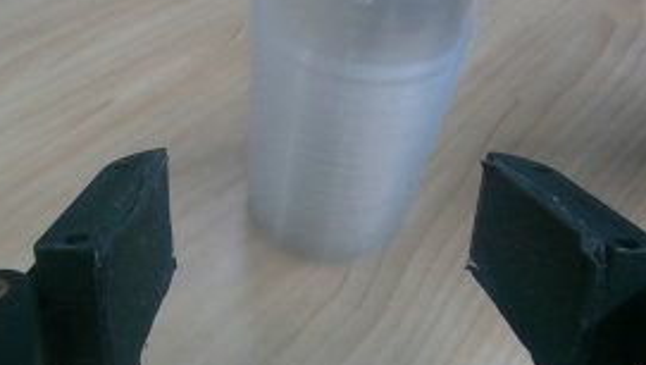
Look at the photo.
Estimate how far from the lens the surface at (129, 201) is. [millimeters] ~80 millimeters
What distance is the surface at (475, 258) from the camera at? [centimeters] ~10.8 centimeters
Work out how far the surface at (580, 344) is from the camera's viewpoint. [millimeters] ~77 millimeters
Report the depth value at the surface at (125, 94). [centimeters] ~27.0 centimeters
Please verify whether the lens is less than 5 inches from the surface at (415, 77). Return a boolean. false
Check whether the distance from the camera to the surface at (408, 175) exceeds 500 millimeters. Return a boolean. false
